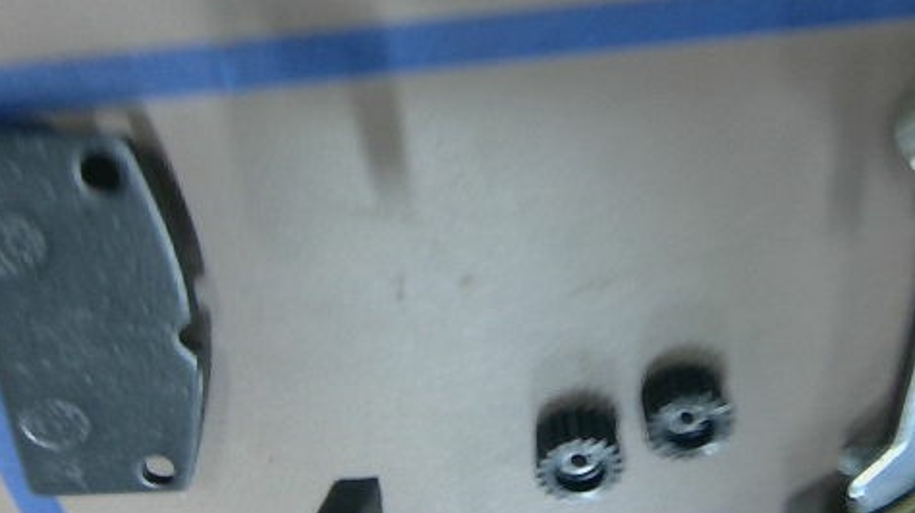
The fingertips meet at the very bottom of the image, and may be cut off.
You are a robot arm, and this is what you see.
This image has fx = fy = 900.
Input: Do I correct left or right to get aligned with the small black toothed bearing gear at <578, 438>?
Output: left
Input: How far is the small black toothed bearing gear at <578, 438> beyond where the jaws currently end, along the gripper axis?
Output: 5.1cm
